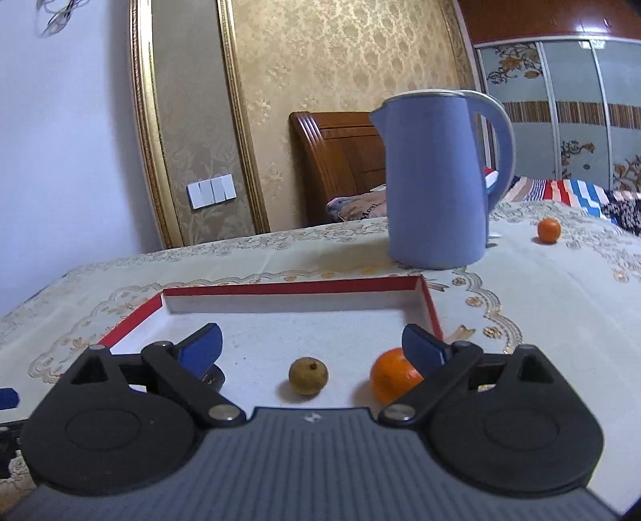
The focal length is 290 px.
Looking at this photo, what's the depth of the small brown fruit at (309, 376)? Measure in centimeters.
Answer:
19.9 cm
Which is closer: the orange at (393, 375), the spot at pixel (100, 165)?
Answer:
the orange at (393, 375)
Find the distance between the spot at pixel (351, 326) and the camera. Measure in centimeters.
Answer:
28.0 cm
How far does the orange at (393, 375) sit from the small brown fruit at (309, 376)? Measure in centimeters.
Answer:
5.9 cm
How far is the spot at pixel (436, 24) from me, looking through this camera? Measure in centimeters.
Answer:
189.4 cm
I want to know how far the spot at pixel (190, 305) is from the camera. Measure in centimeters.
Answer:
35.1 cm
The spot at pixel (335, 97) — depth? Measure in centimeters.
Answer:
135.9 cm
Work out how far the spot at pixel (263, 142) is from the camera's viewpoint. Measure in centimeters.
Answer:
116.2 cm
